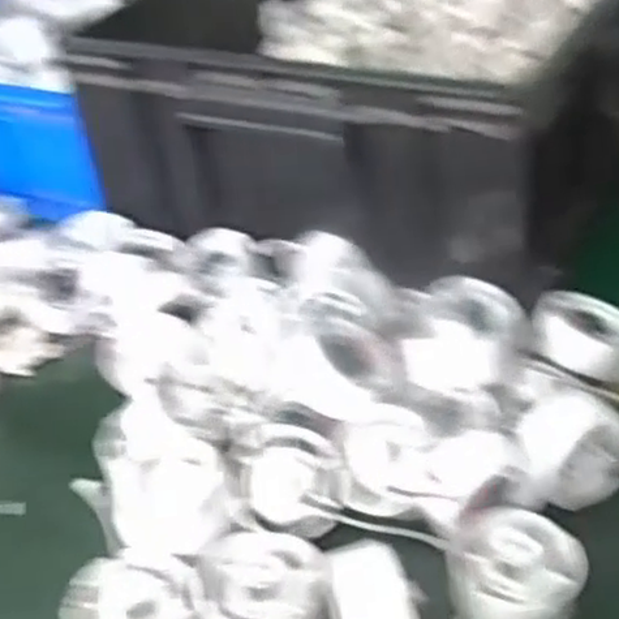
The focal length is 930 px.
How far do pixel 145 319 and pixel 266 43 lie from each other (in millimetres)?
326

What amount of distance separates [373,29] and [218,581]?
21.06 inches

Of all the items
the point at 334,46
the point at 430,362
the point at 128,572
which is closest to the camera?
the point at 128,572

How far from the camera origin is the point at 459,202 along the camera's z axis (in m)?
0.549

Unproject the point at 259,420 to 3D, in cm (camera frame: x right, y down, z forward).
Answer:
(-2.7, 6.0, 51.8)

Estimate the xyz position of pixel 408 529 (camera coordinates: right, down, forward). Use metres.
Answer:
(0.049, 0.108, 0.467)

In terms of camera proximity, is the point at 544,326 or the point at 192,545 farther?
the point at 544,326

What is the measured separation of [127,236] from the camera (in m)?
0.679

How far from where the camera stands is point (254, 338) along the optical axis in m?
0.547

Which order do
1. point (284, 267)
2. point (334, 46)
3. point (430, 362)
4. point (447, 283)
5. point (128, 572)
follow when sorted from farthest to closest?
point (334, 46), point (284, 267), point (447, 283), point (430, 362), point (128, 572)

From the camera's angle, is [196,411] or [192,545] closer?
[192,545]

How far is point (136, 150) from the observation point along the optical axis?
26.12 inches

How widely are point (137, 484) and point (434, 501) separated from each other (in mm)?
148

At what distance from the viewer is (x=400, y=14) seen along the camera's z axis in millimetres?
839

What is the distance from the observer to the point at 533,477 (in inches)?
17.90

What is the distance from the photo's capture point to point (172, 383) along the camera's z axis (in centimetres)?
51.9

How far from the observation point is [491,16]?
0.830 m

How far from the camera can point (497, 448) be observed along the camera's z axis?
1.487ft

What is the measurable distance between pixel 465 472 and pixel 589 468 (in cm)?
6.3

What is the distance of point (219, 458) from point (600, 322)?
0.233 metres

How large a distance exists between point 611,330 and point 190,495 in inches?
10.06

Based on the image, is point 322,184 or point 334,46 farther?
point 334,46

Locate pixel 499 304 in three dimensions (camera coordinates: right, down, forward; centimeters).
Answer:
(11.5, -0.3, 56.1)
